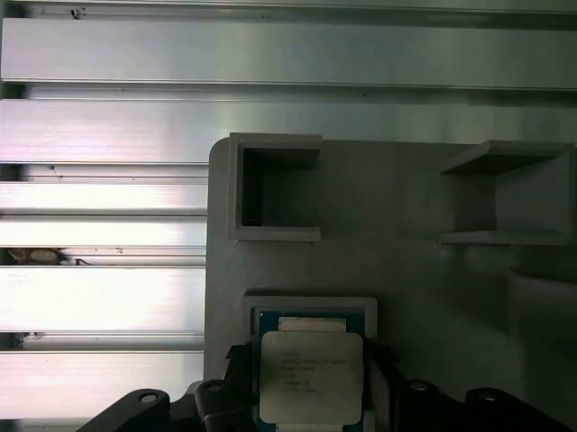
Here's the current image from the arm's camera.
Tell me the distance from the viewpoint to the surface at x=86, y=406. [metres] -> 0.165 m
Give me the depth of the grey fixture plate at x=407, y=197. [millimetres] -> 166 mm
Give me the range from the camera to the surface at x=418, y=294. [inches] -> 6.5 in
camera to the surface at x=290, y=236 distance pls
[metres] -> 0.127 m
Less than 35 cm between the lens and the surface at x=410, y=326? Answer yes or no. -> yes
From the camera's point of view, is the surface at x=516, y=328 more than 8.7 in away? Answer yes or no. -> no
